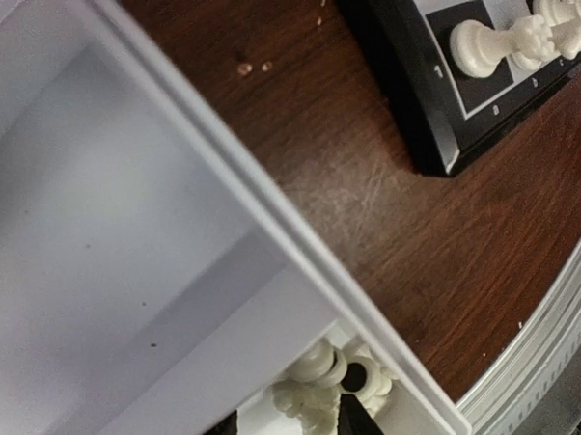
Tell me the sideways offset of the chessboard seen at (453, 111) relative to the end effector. right: 4.7 cm
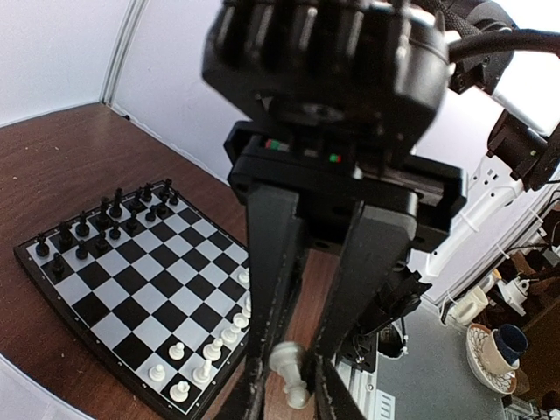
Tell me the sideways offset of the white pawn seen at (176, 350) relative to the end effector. left: 11.7 cm
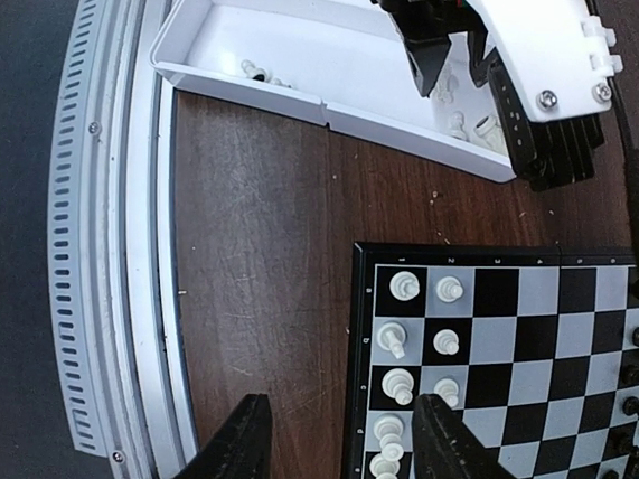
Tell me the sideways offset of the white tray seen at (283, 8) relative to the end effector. left: 4.3 cm
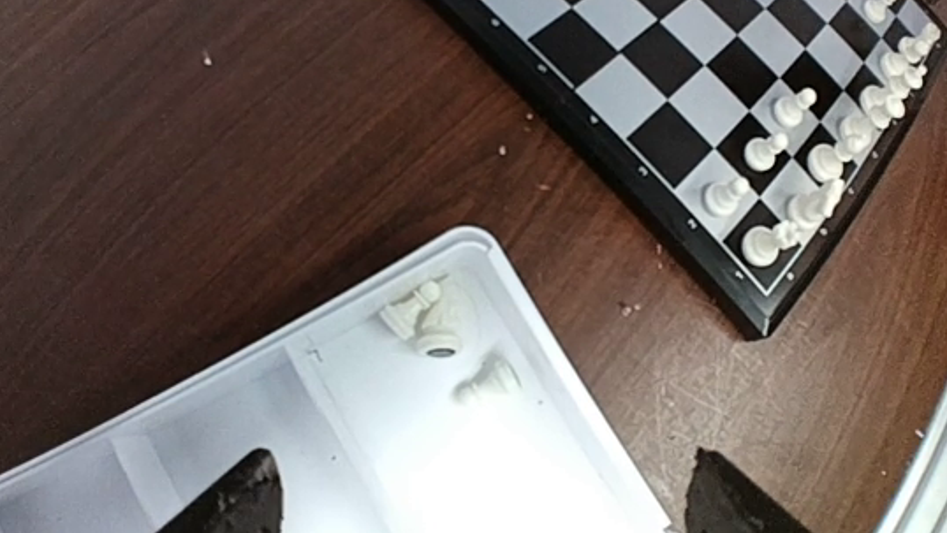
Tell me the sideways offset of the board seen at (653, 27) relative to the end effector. right: 8.3 cm
